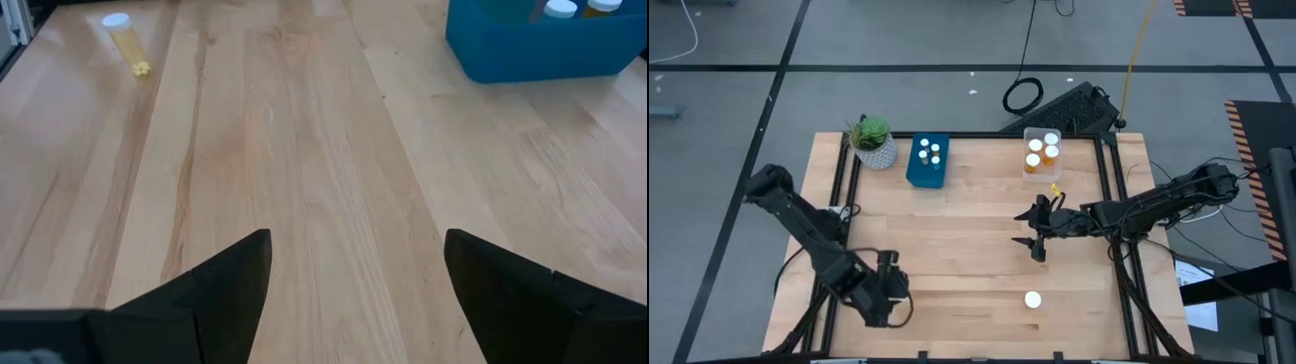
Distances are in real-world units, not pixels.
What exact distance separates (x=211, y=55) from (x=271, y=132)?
16.1 centimetres

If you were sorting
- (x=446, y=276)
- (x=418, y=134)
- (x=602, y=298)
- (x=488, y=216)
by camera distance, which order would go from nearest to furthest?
1. (x=602, y=298)
2. (x=446, y=276)
3. (x=488, y=216)
4. (x=418, y=134)

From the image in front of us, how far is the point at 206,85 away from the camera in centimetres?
36.1

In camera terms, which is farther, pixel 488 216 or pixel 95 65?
pixel 95 65

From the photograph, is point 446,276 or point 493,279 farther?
point 446,276

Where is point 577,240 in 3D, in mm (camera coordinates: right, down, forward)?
(181, 41, 233)

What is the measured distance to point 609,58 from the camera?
1.070ft

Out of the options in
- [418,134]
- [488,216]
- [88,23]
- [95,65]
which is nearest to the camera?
[488,216]

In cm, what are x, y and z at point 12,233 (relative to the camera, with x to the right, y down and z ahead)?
(-23.9, 4.0, 25.3)

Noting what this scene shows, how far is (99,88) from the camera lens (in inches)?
14.38

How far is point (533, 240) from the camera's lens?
0.23 meters

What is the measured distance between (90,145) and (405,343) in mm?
319

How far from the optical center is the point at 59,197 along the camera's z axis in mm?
272

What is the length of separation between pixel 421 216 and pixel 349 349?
0.358 feet

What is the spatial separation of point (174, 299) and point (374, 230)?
7.68 inches

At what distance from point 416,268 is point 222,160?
0.18m

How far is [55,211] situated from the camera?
0.865 ft

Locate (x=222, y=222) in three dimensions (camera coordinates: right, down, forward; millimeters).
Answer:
(-77, 31, 253)

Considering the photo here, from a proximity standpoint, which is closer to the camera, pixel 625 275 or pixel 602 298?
pixel 602 298

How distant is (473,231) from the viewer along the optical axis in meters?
0.24

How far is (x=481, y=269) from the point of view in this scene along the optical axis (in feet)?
0.28

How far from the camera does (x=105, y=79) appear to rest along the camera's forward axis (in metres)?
0.38

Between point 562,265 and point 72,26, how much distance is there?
0.63 m
